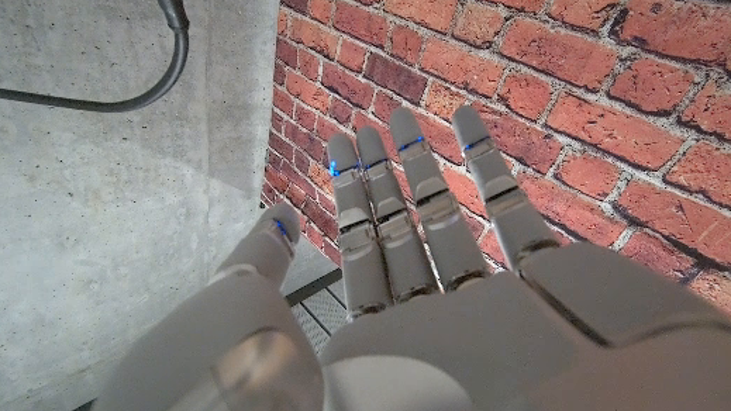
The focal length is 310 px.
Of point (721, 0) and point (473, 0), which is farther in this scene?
point (473, 0)

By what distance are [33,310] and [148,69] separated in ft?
2.42

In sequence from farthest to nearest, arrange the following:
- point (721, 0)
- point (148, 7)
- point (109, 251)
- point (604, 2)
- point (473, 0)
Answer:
point (109, 251), point (148, 7), point (473, 0), point (604, 2), point (721, 0)

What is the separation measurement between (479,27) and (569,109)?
8.34 inches

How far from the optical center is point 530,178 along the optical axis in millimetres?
577

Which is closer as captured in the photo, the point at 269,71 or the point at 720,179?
the point at 720,179

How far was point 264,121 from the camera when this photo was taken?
1.16 metres

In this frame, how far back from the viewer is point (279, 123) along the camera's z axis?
1071mm

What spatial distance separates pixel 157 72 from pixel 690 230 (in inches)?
46.10

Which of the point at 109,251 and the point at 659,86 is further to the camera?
the point at 109,251

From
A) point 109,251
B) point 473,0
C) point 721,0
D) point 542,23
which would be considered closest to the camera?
point 721,0

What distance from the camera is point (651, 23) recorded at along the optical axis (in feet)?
1.44

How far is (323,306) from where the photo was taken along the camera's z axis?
181.6 cm

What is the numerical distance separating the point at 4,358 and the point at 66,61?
85.0cm

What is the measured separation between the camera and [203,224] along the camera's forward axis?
3.906 ft

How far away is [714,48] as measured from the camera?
403 mm

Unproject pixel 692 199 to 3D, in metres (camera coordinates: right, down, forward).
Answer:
(0.474, -0.008, 0.441)

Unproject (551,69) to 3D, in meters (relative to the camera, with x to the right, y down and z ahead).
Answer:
(0.310, -0.207, 0.524)

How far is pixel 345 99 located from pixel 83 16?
58.8 cm

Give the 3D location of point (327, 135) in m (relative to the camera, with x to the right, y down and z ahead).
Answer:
(-0.110, -0.184, 0.928)

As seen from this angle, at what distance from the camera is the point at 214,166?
1.11m

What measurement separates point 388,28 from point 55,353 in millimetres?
1389

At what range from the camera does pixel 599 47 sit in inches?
18.81
